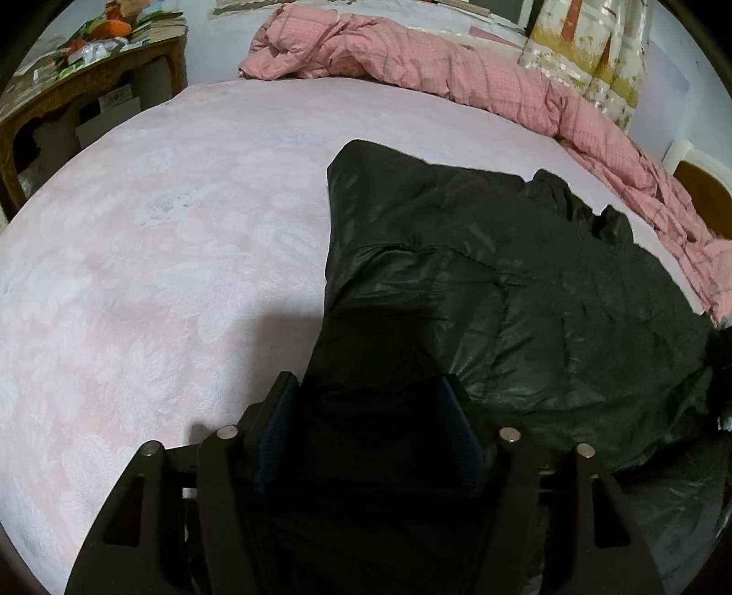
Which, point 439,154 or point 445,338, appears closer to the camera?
point 445,338

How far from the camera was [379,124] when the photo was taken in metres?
0.34

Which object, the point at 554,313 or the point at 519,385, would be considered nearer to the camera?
the point at 519,385

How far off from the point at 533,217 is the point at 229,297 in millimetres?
208

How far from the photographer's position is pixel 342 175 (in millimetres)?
172

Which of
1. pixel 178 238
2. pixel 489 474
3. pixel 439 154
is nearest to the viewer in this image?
pixel 489 474

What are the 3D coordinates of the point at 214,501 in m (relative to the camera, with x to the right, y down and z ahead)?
(-0.033, 0.043, 0.044)

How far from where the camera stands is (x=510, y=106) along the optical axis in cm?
55.9

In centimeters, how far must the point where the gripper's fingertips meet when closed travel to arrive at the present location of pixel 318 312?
4.2

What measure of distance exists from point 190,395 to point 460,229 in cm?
16.5

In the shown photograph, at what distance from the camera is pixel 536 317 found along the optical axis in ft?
0.44

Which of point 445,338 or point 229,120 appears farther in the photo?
point 229,120

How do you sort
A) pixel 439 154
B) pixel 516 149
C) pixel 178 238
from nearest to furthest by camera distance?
pixel 178 238
pixel 439 154
pixel 516 149

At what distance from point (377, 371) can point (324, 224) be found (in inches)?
4.63

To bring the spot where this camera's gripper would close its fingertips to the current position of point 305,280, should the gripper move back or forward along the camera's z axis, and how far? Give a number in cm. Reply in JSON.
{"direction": "forward", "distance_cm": 2.7}

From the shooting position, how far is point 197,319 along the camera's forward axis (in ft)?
0.43

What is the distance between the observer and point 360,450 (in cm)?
9.6

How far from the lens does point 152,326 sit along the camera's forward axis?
122 mm

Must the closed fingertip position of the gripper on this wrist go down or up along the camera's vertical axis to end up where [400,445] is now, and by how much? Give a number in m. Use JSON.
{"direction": "down", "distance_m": 0.018}

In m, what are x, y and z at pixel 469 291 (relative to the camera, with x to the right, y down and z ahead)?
(0.053, -0.007, 0.134)

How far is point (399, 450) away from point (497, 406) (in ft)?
0.16

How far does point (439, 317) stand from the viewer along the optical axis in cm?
12.6

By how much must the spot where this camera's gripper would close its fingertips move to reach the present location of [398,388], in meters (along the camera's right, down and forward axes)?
(0.014, -0.002, -0.022)

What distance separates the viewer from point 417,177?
0.532 feet

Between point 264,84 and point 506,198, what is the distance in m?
0.62

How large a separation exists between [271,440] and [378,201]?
12.9 cm

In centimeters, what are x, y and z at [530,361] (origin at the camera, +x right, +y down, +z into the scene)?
(8.3, 2.8, 12.1)
